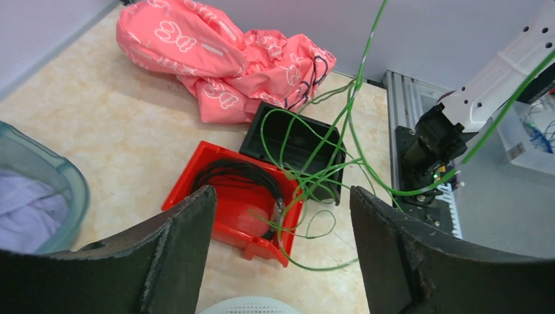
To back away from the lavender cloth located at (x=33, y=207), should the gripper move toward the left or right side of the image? Right
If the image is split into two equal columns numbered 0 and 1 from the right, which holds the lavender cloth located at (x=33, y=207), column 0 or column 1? Column 1
